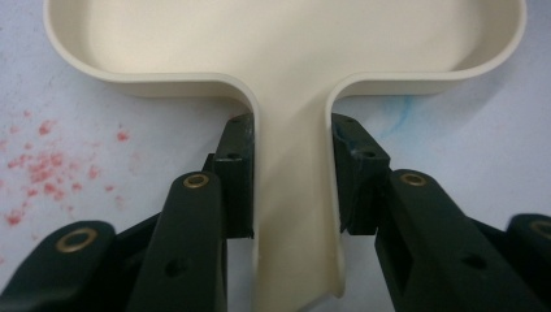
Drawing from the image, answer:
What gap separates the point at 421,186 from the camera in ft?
0.217

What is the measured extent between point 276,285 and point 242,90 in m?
0.063

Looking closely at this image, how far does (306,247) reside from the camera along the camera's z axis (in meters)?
0.094

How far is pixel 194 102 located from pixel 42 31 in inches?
3.01

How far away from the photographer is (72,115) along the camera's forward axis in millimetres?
116

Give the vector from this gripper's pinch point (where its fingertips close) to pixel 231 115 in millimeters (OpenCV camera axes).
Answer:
(-22, -12, 4)

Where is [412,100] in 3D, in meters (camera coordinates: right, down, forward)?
(0.057, -0.023, 0.116)

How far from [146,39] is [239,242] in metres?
0.085

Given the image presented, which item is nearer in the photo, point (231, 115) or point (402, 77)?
point (402, 77)

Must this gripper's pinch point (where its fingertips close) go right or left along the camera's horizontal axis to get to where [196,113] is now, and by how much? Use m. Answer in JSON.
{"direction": "left", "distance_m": 0.037}

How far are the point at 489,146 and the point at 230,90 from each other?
105mm

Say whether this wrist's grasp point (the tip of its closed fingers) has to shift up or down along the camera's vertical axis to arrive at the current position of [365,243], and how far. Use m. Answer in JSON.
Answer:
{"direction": "down", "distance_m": 0.037}

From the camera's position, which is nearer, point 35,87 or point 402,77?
point 402,77

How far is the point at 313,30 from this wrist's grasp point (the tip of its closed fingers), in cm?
4.6

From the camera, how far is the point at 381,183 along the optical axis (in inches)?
2.84

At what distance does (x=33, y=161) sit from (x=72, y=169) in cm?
1.6

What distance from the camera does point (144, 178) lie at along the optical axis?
111 mm

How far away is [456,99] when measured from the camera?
117 mm

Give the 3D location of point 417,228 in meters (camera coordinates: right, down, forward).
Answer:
(0.028, 0.014, 0.054)

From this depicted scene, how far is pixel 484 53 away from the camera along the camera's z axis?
0.101 metres

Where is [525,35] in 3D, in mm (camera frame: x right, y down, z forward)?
(109, -53, 122)

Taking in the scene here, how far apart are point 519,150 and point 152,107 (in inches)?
5.92

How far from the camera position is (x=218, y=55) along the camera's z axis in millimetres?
107

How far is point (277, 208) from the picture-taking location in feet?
0.317

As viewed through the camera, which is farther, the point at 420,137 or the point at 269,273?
the point at 420,137
